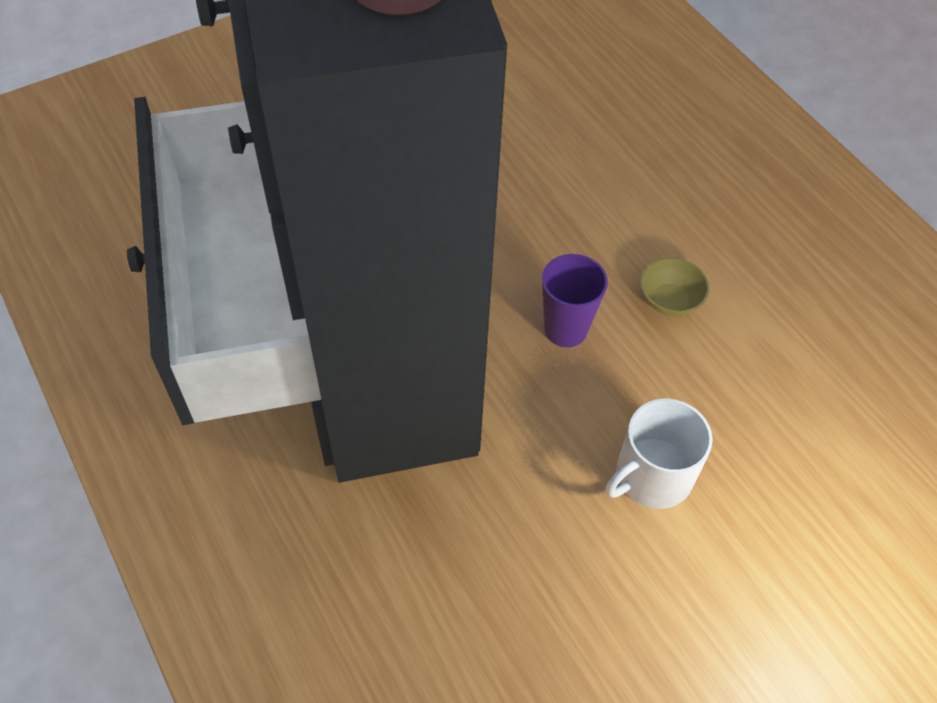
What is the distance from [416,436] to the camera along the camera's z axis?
1.094 metres

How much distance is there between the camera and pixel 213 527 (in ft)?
3.647

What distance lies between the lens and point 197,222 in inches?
45.04

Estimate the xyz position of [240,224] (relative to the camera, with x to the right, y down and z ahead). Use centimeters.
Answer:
(-26.1, -14.5, 114.4)

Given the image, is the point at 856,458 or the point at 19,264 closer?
the point at 856,458

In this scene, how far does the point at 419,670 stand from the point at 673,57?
1.014m

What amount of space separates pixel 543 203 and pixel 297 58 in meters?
0.752

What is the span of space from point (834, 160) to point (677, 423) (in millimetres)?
550

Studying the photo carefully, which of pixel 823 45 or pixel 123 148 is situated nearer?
pixel 123 148

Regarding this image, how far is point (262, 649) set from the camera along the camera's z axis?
1039 millimetres

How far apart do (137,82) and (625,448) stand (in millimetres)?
928

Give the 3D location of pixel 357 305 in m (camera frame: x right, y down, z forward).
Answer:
(-0.097, -0.040, 0.871)

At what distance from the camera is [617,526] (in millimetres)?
1122

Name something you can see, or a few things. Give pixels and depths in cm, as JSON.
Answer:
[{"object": "bowl", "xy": [674, 286], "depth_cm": 130.4}]

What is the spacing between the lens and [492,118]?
28.39 inches

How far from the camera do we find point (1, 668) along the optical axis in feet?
5.847

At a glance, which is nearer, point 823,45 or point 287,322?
point 287,322

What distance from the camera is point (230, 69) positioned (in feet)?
4.979
